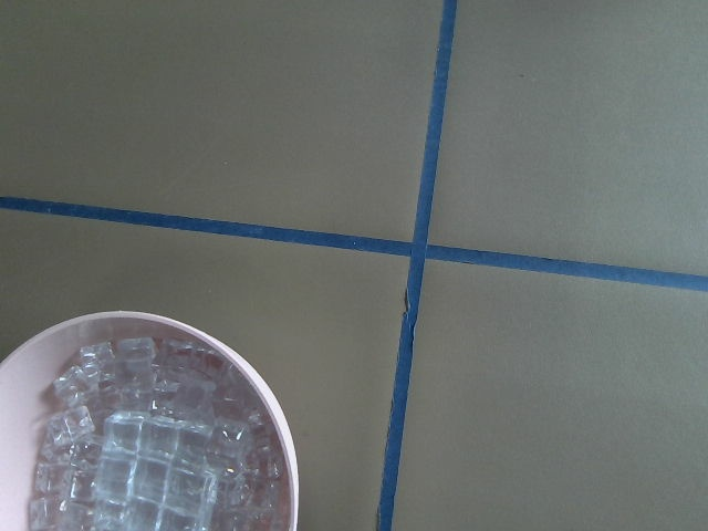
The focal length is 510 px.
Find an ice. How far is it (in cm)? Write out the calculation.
Position in the image: (52, 475)
Edges: (51, 493), (53, 464)
Apparent size = √((53 − 51)² + (493 − 464)²) = 29 px
Real size ≈ 1.8 cm
Depth = focal length × real size / apparent size = 510 × 1.8 / 29 = 31.7 cm
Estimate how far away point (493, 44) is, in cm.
37.6
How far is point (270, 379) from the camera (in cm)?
37.0
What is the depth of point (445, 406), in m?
0.356
